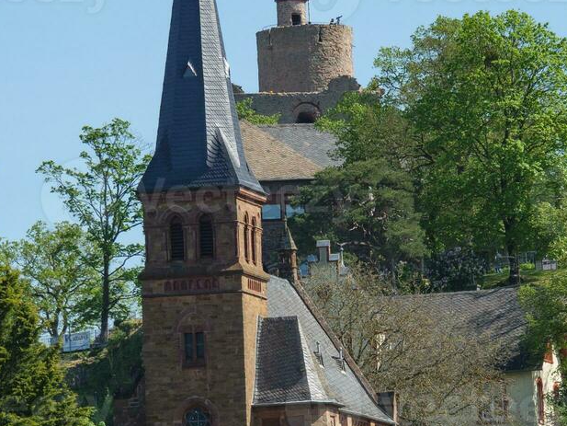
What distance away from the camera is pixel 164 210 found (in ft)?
213

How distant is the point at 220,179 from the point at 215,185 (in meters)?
0.23

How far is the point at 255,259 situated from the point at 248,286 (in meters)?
1.56

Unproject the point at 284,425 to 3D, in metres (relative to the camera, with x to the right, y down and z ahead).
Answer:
(0.03, 6.40, 63.84)

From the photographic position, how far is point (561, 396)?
77.2m

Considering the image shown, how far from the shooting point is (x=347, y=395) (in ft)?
226

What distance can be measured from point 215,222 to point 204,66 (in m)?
5.25

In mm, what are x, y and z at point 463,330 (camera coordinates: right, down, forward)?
(6785, 4432, 79704)

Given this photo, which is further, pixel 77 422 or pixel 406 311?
pixel 406 311

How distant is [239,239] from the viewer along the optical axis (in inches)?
2543

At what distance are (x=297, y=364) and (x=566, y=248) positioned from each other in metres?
17.8

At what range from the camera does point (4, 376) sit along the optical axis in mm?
58803

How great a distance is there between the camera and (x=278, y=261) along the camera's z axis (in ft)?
251

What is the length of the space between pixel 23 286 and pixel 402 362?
19586 mm

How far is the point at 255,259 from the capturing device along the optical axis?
66.2m

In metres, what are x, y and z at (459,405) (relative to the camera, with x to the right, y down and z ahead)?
(6.40, 6.96, 76.69)

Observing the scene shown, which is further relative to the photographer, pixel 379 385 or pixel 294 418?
pixel 379 385

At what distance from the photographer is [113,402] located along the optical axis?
234 feet

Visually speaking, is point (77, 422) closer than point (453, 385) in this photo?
Yes

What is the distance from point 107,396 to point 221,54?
593 inches

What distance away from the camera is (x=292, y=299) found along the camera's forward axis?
7105 centimetres
